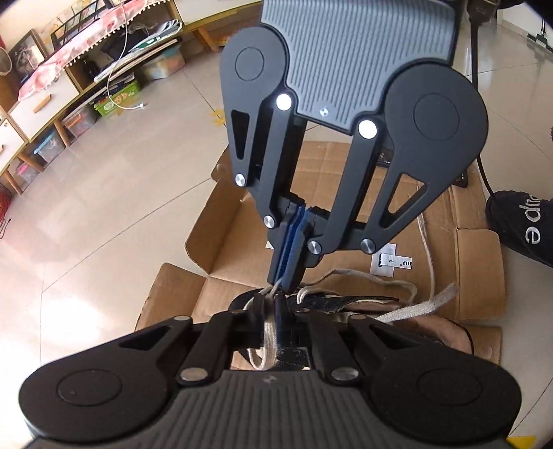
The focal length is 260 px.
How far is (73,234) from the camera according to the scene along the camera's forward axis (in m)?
0.504

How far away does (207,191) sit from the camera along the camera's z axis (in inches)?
17.29

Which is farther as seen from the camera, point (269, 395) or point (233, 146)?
point (233, 146)

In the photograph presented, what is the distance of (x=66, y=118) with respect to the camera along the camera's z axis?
0.868m

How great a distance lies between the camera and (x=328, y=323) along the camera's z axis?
98mm

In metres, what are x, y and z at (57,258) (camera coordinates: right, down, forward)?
(-0.530, 0.053, 0.479)

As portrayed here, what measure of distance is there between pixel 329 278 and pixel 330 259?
0.026 m

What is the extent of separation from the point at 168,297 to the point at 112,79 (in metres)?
1.141

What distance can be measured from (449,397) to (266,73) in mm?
134

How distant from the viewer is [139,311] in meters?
0.342

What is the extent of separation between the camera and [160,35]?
761 millimetres

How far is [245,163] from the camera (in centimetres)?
12.7

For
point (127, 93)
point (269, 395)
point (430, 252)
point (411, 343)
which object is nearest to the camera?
point (269, 395)

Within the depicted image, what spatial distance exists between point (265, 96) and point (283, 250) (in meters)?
0.080

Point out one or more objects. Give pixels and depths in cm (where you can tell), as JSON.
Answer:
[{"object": "dark slipper", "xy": [522, 224]}, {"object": "flattened cardboard box", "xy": [322, 178], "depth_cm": 38.0}]

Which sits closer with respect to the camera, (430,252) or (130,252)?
(430,252)

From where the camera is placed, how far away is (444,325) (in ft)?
0.554

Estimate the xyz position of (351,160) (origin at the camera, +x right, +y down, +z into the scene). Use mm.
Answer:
(33, -31, 96)
